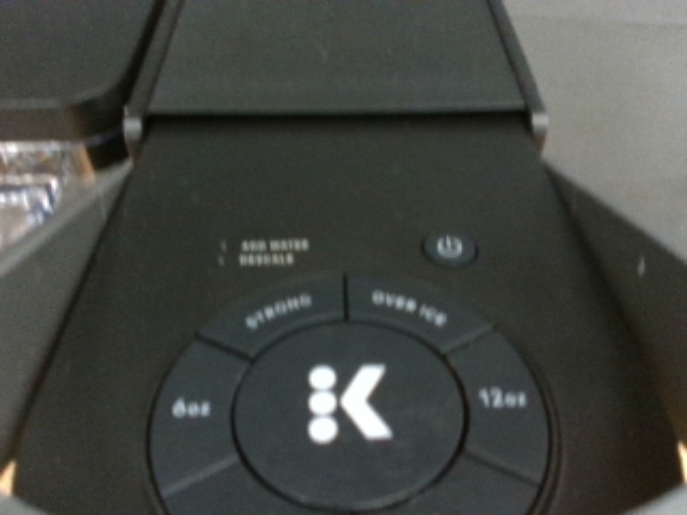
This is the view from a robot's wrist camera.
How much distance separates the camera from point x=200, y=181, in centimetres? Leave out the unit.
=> 15.8
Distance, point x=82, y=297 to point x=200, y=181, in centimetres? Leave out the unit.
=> 4.1
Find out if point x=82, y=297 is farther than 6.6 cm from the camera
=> Yes.
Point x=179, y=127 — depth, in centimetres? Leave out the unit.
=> 17.4
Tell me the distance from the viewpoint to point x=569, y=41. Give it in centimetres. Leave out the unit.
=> 47.1
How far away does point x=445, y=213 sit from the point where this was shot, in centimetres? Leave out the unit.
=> 15.0
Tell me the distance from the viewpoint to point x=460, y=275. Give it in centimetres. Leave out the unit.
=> 13.6
